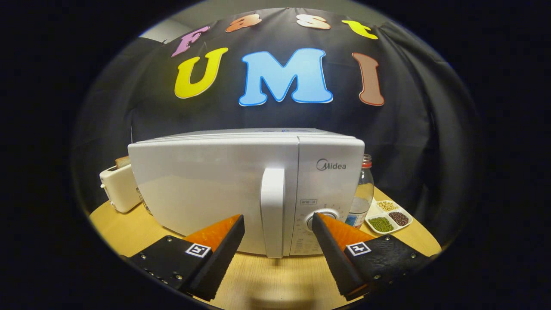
Between pixel (231, 142) and pixel (320, 111), the one more in the foreground is pixel (231, 142).
In this photo, of the closed microwave at pixel (241, 181) and pixel (165, 197), the more distant one is pixel (165, 197).
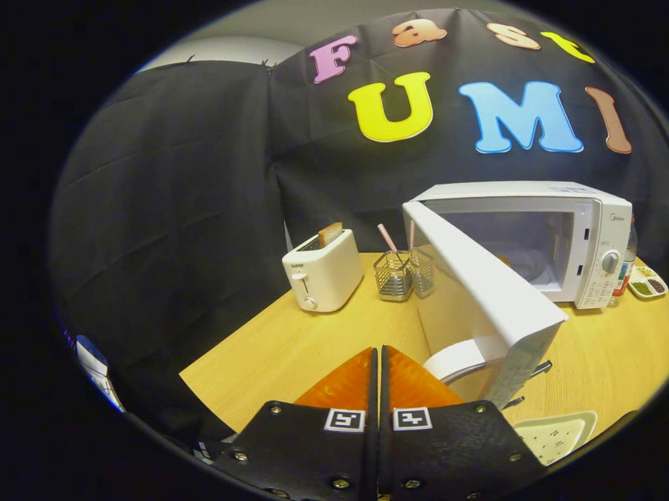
In this photo, of the white toaster at pixel (323, 272) and pixel (346, 250), the more distant one is pixel (346, 250).
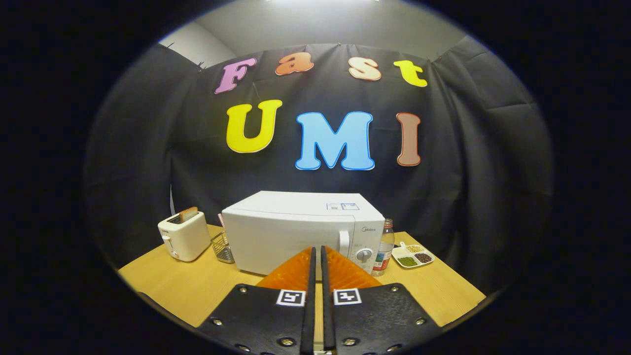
In this photo, of pixel (402, 258) and pixel (239, 265), the more distant one is pixel (402, 258).
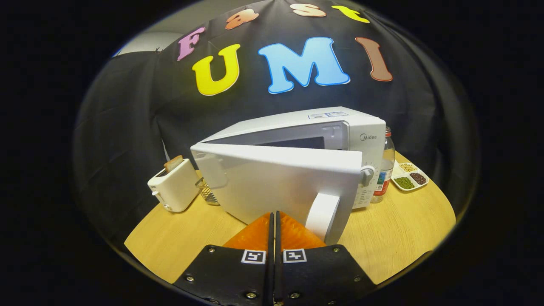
In this photo, of pixel (229, 252) and the white toaster at pixel (174, 189), the more distant one is the white toaster at pixel (174, 189).
